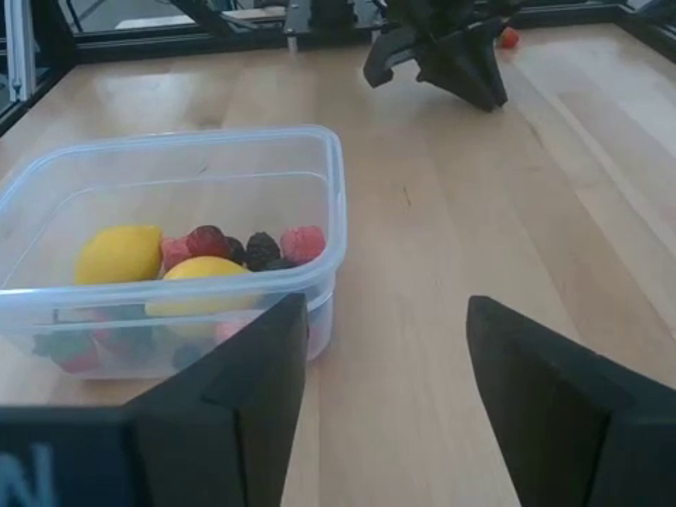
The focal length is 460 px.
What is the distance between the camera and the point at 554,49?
1.689ft

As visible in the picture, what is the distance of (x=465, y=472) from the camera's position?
19.0 centimetres

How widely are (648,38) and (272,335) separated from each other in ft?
2.011

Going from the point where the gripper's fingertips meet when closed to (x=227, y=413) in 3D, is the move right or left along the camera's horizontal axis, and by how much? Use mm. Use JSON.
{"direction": "left", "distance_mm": 27}

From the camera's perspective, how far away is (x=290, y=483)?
19.3cm

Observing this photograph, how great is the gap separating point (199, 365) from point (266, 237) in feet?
0.672

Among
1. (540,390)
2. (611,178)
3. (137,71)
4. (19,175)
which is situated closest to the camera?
(540,390)

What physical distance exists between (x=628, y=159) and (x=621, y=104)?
0.318 ft

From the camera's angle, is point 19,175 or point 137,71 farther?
point 137,71

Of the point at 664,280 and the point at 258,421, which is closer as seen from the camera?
the point at 258,421

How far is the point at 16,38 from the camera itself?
503mm

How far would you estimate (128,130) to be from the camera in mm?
451

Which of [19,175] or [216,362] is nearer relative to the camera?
[216,362]

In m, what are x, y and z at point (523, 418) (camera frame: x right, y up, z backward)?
(0.032, -0.029, -0.078)

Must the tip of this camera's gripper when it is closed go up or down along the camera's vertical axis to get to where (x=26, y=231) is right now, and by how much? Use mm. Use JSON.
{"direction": "up", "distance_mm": 30}

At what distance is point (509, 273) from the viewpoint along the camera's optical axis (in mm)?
271

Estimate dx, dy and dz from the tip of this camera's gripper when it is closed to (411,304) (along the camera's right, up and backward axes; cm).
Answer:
(3.0, -1.0, -15.0)

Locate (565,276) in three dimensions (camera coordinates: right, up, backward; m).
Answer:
(0.134, -0.014, -0.266)

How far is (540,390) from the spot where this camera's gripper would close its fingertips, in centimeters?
4.2

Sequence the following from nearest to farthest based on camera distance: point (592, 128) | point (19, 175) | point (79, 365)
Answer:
point (79, 365), point (19, 175), point (592, 128)

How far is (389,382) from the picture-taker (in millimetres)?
225

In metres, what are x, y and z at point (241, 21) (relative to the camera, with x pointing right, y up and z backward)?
(-0.124, 0.299, -0.592)

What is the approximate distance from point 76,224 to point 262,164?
0.386 ft

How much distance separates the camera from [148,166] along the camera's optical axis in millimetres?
263

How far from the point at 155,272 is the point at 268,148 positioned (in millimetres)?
99

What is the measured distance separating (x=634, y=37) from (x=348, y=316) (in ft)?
1.711

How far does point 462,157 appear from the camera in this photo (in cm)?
36.8
